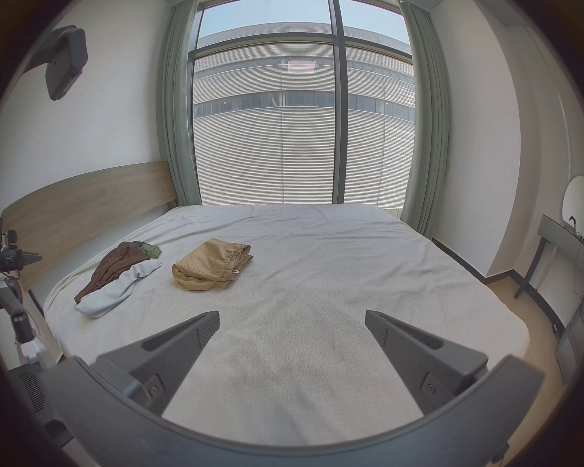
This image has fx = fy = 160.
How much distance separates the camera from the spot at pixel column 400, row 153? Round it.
About 121 centimetres.
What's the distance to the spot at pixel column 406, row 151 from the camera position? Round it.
About 119 centimetres.
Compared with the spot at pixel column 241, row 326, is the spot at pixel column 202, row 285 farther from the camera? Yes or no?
Yes.
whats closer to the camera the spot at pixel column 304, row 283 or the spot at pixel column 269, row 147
The spot at pixel column 304, row 283.
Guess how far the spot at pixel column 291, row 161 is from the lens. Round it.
About 137 centimetres.
